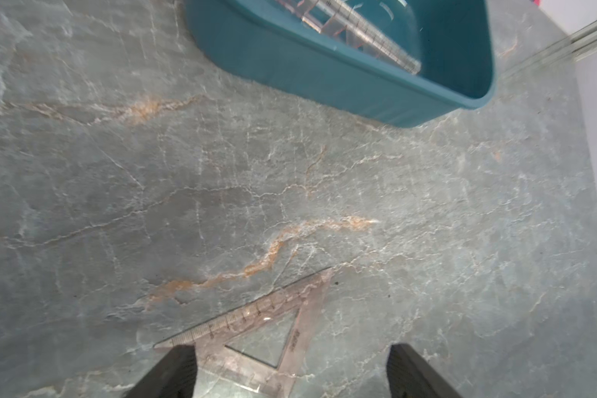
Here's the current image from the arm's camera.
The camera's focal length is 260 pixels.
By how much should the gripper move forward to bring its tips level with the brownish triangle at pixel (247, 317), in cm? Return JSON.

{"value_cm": 5.3}

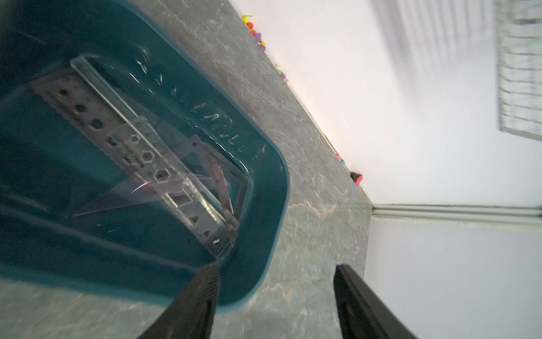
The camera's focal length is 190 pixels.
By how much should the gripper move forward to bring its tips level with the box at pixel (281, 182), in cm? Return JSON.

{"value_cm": 14.2}

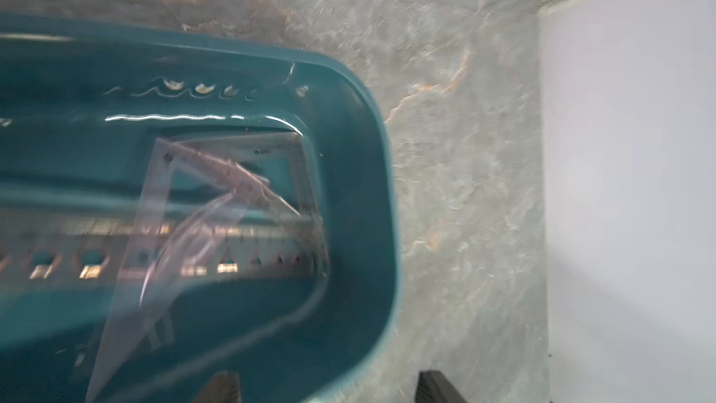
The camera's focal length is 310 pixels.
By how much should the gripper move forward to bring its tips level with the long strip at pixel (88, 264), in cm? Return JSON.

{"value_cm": 6.3}

